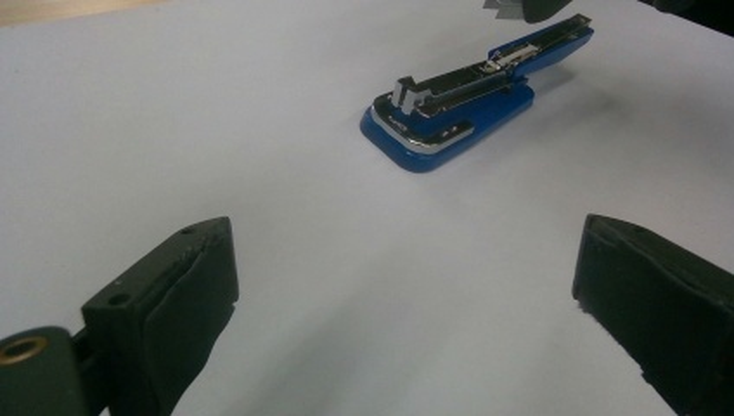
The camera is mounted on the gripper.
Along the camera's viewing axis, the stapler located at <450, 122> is 226 millimetres out.
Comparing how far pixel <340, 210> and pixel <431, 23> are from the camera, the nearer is pixel <340, 210>.
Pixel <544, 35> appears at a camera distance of 281 millimetres.
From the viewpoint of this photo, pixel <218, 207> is 180 millimetres away.
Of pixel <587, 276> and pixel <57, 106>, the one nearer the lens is pixel <587, 276>.
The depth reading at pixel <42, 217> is 163 millimetres.
